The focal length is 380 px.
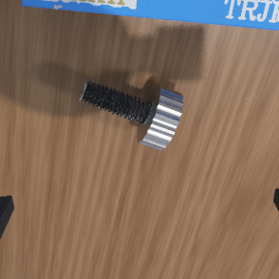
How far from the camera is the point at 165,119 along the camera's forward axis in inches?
8.49

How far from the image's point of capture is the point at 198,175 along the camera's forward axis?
0.281 m

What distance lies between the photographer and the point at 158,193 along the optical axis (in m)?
0.288

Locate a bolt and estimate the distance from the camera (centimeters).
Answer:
(149, 114), 22.5 centimeters

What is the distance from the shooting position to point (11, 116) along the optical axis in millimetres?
253

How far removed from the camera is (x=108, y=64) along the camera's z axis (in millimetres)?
236

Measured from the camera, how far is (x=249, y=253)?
1.059 ft

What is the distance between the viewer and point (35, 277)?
332mm

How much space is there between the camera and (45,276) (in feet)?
1.087
